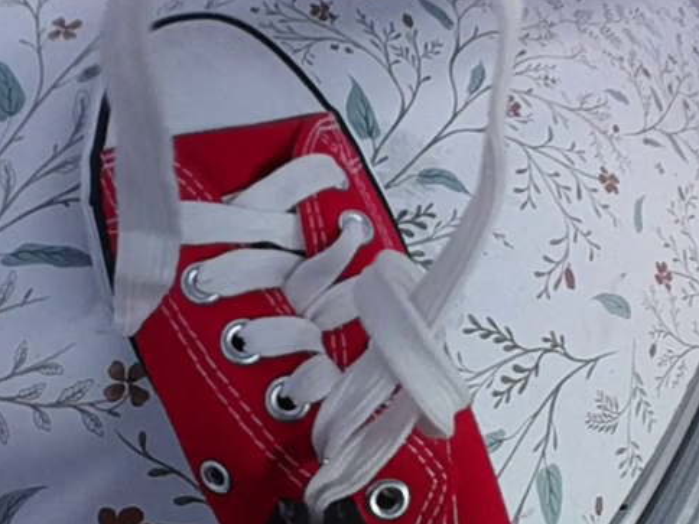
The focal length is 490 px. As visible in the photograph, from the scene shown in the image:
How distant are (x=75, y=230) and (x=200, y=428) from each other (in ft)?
0.271

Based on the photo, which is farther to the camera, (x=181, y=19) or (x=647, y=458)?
(x=647, y=458)

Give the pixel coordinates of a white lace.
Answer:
(366, 404)

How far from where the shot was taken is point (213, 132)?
0.119 meters

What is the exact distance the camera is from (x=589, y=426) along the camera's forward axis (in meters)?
0.192

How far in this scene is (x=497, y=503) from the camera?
105mm

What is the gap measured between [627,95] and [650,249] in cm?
11.9

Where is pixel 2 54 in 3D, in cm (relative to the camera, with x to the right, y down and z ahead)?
(-13.3, -8.2, 14.6)

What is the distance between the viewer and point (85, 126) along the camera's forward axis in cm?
15.1

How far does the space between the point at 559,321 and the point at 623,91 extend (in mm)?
196

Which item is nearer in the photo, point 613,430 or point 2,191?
point 2,191

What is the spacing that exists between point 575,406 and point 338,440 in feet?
0.475

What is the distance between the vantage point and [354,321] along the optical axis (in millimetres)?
110

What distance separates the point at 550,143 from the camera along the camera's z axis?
0.238 meters

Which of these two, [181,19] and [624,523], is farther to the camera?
[624,523]

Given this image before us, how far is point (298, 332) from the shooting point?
104 millimetres

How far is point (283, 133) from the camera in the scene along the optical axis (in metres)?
0.129

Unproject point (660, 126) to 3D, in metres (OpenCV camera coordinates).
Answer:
(0.227, -0.098, 0.301)
